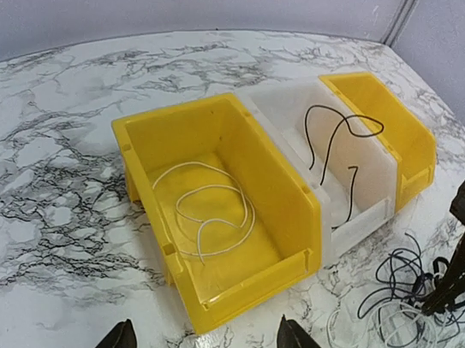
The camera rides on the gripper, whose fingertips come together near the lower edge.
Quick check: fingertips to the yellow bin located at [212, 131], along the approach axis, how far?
The yellow bin located at [212, 131]: 22.6 cm.
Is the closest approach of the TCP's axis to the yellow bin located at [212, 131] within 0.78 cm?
No
